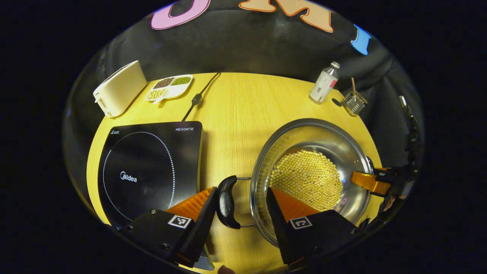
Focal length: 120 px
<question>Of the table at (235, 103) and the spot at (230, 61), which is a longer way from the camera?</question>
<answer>the spot at (230, 61)</answer>
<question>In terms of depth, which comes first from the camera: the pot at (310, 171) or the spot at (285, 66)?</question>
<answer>It's the pot at (310, 171).</answer>
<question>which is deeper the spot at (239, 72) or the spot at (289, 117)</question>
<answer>That would be the spot at (239, 72).</answer>
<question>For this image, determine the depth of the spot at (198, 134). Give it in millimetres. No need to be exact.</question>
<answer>It's roughly 189 mm from the lens.</answer>
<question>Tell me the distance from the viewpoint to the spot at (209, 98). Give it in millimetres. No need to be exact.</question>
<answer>311 mm, roughly.</answer>
